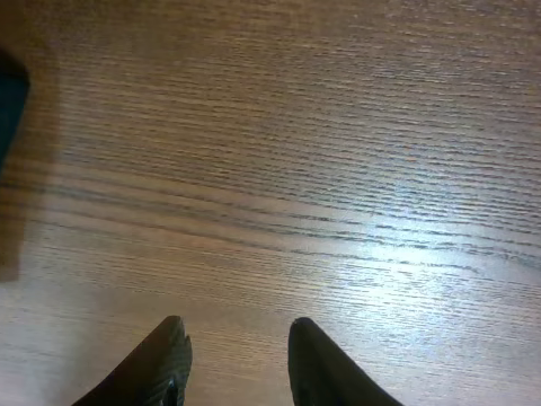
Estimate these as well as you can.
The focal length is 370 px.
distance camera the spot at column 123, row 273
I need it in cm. Around 19.3 centimetres.
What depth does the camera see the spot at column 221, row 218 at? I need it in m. About 0.174 metres from the camera.
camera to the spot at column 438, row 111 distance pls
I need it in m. It's 0.149 metres away.
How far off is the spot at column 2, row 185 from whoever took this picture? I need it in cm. It's about 16.7 centimetres away.
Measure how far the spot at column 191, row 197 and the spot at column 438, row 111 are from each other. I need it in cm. About 11.0 centimetres, straight-line.
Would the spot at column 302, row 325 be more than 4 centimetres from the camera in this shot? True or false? True
